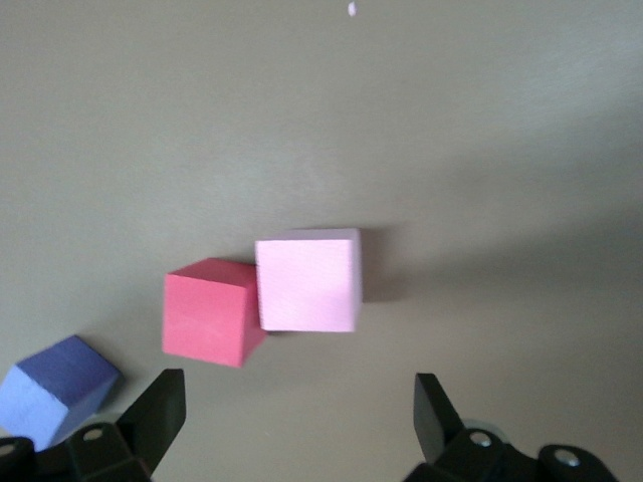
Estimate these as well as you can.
**How far is point (448, 455) from me, looking through this camera?**
About 0.097 m.

**Point (501, 170) or point (5, 142): which one is farther away from the camera?**
Point (5, 142).

**Where along the depth axis is point (426, 28), counting from the camera?**
About 0.266 m.

**Looking at this photo, what's the depth of point (387, 325)?**
About 0.305 m.

**How far is point (426, 28) to point (387, 325)?**
About 0.217 m.

**Is point (322, 219) less than 0.1 m from the camera?**
No.

